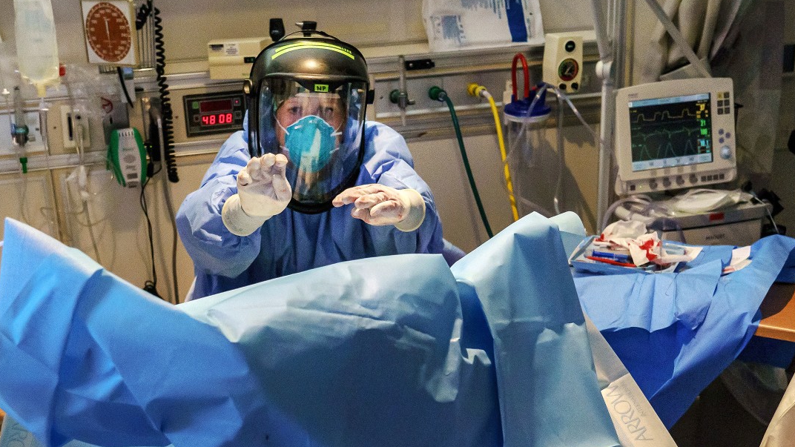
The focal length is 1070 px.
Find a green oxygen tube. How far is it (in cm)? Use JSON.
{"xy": [463, 156], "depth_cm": 252.8}
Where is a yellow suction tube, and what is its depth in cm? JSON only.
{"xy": [499, 140], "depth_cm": 249.7}
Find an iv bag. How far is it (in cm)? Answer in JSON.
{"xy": [33, 15], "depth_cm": 210.6}
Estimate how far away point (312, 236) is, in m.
1.78
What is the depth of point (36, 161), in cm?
231.0
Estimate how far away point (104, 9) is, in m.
2.20
